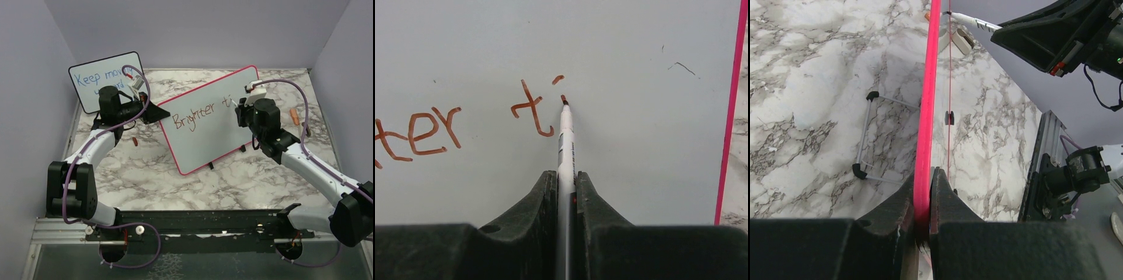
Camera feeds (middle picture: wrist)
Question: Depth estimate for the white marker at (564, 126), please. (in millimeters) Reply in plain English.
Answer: In this image, the depth of the white marker at (564, 126) is roughly 166 millimeters.

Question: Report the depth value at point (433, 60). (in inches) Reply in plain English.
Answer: The camera is separated from point (433, 60) by 6.6 inches.

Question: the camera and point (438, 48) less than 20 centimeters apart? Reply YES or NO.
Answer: YES.

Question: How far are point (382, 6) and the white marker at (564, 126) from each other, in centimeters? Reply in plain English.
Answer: The direct distance between point (382, 6) and the white marker at (564, 126) works out to 12.2 centimeters.

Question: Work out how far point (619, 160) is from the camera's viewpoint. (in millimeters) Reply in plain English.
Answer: Seen from the camera, point (619, 160) lies at a depth of 217 millimeters.

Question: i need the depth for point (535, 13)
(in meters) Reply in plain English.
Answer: Along the camera's viewing axis, point (535, 13) is 0.162 meters out.

